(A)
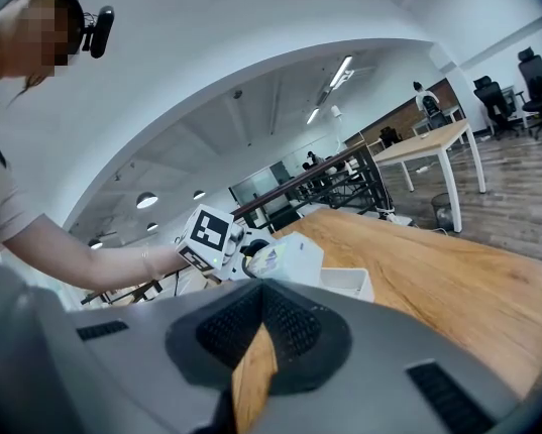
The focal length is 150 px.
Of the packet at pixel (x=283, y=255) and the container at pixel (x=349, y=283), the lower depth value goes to the packet.
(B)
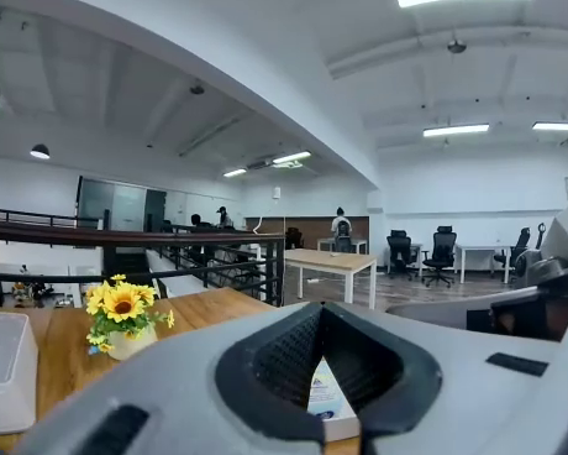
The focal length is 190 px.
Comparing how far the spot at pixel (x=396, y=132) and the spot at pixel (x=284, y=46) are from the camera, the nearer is the spot at pixel (x=284, y=46).
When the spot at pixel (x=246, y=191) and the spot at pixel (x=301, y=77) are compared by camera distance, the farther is the spot at pixel (x=246, y=191).
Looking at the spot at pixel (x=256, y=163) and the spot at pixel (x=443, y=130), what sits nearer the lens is the spot at pixel (x=443, y=130).
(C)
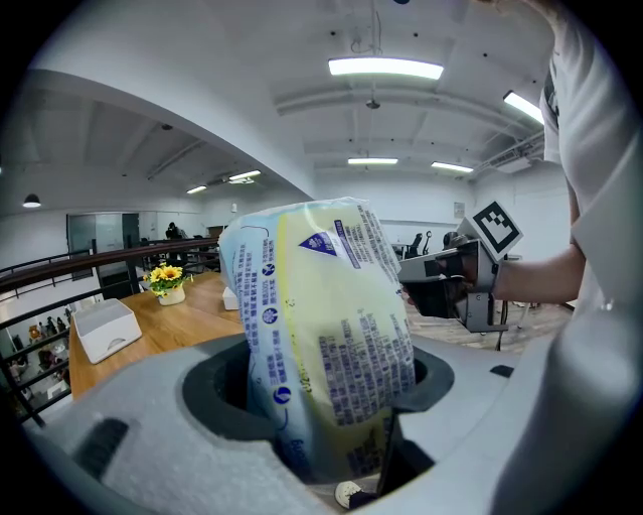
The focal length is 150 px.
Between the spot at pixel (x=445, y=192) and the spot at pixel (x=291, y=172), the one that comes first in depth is the spot at pixel (x=291, y=172).
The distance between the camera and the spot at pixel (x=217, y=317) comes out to 0.48 meters.
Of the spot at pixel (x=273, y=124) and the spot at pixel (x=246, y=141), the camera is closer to the spot at pixel (x=246, y=141).
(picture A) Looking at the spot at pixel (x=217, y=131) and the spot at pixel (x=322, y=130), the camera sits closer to the spot at pixel (x=217, y=131).
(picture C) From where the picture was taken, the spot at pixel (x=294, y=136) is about 3.01 meters away.
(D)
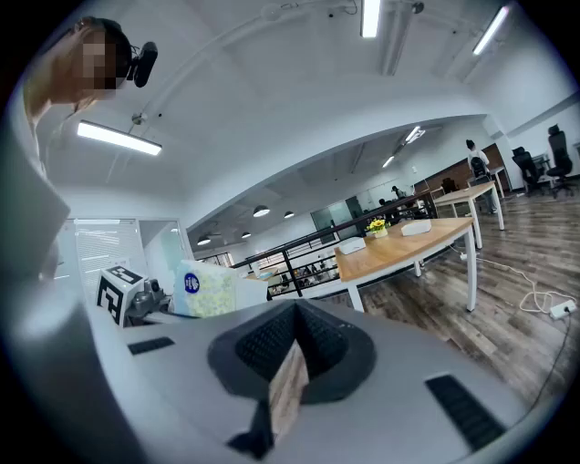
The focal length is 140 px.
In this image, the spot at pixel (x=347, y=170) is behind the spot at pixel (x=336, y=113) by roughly 3.94 meters.
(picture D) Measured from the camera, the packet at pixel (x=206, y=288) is 0.16 meters away.
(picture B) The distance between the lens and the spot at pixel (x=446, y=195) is 3.25 meters.
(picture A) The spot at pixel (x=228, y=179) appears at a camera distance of 6.26 meters.
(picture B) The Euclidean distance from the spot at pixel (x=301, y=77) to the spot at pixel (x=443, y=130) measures 2.62 meters.
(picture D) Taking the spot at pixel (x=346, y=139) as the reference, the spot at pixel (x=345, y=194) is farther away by 4.17 meters.
